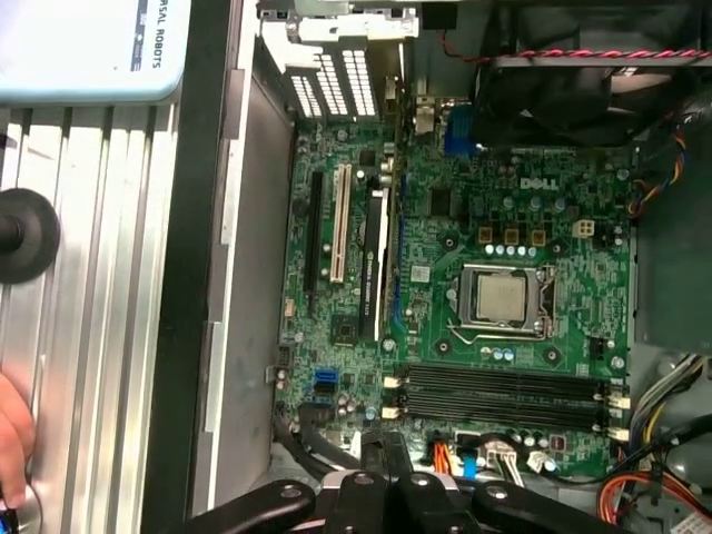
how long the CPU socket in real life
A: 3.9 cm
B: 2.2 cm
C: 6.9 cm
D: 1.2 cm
C: 6.9 cm
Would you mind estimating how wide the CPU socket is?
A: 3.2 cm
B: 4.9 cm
B: 4.9 cm
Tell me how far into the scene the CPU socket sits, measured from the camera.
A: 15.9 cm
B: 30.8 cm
B: 30.8 cm
